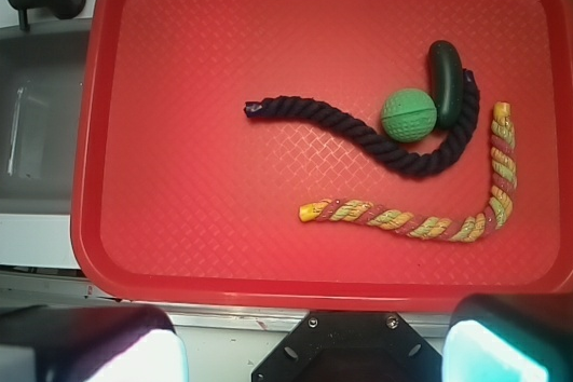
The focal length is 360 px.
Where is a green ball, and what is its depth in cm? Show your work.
Position in the image: (409, 116)
Opposite edges: (380, 116), (437, 116)
Span in pixels = 437 - 380 = 57 px
Physical span ≈ 4.1 cm
Depth = focal length * physical span / span in pixels = 360 * 4.1 / 57 = 25.9 cm
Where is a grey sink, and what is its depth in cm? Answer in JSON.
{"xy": [28, 120], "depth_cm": 32.6}
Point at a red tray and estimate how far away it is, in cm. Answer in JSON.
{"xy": [190, 152], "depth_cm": 30.0}
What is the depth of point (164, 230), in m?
0.295
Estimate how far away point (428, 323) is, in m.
0.277
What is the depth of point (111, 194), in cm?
30.1
